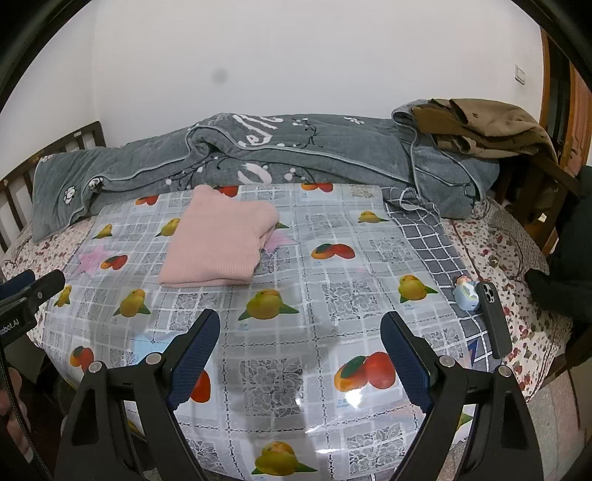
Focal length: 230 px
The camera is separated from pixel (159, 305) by 32.1 cm.
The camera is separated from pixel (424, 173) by 52.8 cm.
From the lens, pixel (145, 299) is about 32.8 cm away.
